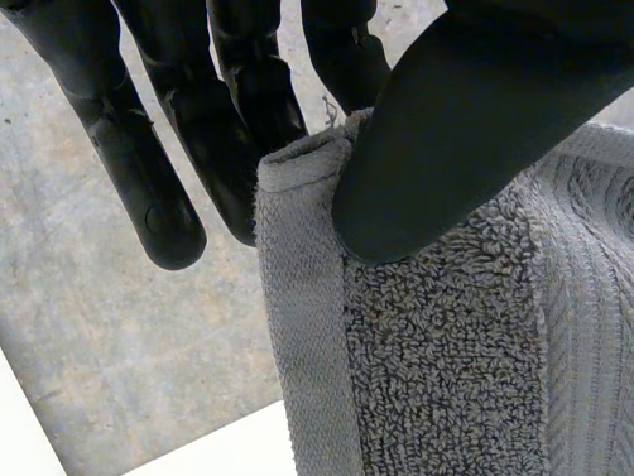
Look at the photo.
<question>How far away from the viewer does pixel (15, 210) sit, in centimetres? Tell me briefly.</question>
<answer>The distance from the camera to pixel (15, 210) is 61.6 centimetres.</answer>
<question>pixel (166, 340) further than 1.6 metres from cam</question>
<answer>no</answer>
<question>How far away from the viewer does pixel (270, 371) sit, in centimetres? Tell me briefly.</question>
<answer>In camera coordinates, pixel (270, 371) has a depth of 66.7 centimetres.</answer>
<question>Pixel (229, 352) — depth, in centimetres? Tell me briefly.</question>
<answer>Pixel (229, 352) appears at a camera distance of 65.8 centimetres.</answer>
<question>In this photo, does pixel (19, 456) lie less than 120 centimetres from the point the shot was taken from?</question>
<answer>yes</answer>
